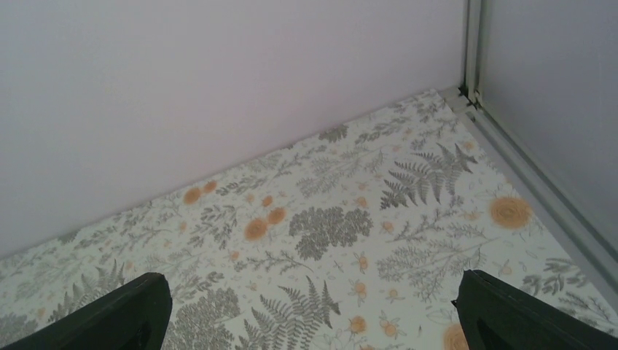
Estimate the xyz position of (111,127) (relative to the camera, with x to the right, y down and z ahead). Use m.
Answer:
(-0.323, -0.081, 0.505)

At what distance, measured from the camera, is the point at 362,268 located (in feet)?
1.37

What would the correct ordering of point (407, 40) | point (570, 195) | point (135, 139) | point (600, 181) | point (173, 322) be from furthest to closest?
point (135, 139) > point (407, 40) > point (173, 322) > point (570, 195) > point (600, 181)

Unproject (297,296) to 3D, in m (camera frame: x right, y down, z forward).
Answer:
(-0.017, 0.160, 0.423)

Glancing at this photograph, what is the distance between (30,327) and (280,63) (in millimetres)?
631

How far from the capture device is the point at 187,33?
41.8 centimetres

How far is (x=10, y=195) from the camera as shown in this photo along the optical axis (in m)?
0.57

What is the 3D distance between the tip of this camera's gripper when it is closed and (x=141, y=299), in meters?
0.05

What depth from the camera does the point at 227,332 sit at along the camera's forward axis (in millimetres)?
426

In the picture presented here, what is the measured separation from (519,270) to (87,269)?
70.7cm

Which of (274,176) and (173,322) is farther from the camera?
(274,176)

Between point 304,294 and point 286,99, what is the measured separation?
31.3 centimetres

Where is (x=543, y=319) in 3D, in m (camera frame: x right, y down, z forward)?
(0.047, 0.029, 0.062)

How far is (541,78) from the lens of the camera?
38.8cm

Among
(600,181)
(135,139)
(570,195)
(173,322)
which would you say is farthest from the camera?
(135,139)

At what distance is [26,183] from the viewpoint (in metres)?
0.56

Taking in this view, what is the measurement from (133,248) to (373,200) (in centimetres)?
45.0

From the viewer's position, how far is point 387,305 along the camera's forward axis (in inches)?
14.92

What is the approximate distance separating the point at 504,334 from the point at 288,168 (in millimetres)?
507

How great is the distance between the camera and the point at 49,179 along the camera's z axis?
1.834ft

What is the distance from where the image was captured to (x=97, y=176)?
1.890 feet

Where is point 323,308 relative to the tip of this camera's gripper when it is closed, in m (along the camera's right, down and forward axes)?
(0.015, 0.134, 0.308)

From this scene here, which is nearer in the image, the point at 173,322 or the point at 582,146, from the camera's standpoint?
the point at 582,146

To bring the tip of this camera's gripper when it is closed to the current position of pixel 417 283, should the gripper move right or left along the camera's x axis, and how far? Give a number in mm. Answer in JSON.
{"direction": "right", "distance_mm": 130}

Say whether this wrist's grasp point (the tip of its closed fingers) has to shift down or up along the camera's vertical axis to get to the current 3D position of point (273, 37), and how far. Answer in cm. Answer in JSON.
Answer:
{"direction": "up", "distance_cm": 23.5}

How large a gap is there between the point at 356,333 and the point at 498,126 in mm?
380

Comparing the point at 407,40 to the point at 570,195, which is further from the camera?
the point at 407,40
